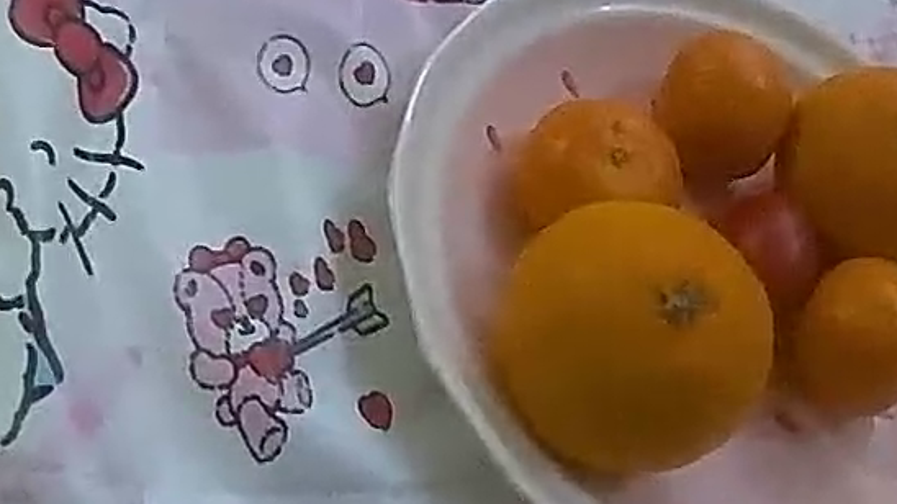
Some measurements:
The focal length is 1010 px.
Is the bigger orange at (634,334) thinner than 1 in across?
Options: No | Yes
No
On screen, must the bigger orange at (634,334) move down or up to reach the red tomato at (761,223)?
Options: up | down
up
